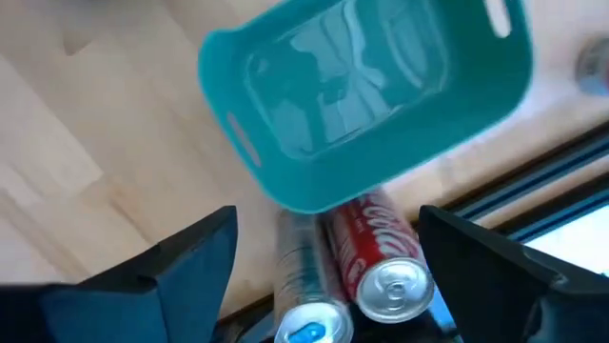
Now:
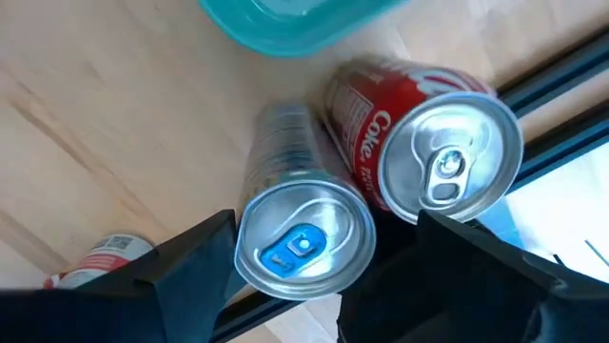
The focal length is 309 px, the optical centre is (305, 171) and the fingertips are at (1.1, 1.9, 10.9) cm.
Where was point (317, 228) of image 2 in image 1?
[321, 325]
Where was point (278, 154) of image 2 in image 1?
[301, 275]
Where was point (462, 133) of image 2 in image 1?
[403, 275]
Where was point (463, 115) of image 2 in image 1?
[404, 266]
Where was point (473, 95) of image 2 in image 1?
[409, 259]
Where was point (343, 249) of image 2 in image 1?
[335, 335]
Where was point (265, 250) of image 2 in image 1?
[292, 334]
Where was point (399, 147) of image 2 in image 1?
[369, 280]
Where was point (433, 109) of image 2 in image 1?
[387, 263]
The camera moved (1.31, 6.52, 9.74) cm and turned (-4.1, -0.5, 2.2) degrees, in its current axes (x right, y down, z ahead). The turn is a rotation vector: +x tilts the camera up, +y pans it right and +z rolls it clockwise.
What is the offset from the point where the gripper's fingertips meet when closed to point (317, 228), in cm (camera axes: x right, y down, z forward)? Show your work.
Same point in image 1: (321, 325)
Lens distortion: small
Corrected for the turn = (321, 325) rotated by (4.1, 0.5, -2.2) degrees = (328, 298)
Parallax in y = 298 - 228 = 70 px
Pixels from centre = 298 - 171 = 127 px
Depth = (focal length * move down - pixels from centre * move ahead) / parallax = (309 * 6.52 - 127 * 9.74) / 70 = (2014.68 - 1236.98) / 70 = 777.7 / 70 = 11.1 cm
Right of the camera = (x - centre x) * depth / focal length = (317 - 305) * 11.1 / 309 = 0.4 cm
Down from the camera = (y - centre y) * depth / focal length = (228 - 171) * 11.1 / 309 = 2.0 cm
From the fingertips = (right, down, depth) - fingertips = (0.4, 2.0, 11.1) - (1.1, 1.9, 10.9) = (-0.7, 0.1, 0.2) cm
Between the fingers? yes
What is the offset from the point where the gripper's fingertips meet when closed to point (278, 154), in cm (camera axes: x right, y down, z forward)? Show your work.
Same point in image 1: (301, 275)
Lens distortion: small
Corrected for the turn = (301, 275) rotated by (4.1, 0.5, -2.2) degrees = (307, 251)
Parallax in y = 251 - 154 = 97 px
Pixels from centre = 251 - 171 = 80 px
Depth = (focal length * move down - pixels from centre * move ahead) / parallax = (309 * 6.52 - 80 * 9.74) / 97 = (2014.68 - 779.2) / 97 = 1235.48 / 97 = 12.7 cm
Right of the camera = (x - centre x) * depth / focal length = (278 - 305) * 12.7 / 309 = -1.1 cm
Down from the camera = (y - centre y) * depth / focal length = (154 - 171) * 12.7 / 309 = -0.7 cm
From the fingertips = (right, down, depth) - fingertips = (-1.1, -0.7, 12.7) - (1.1, 1.9, 10.9) = (-2.2, -2.6, 1.8) cm
Between the fingers? no
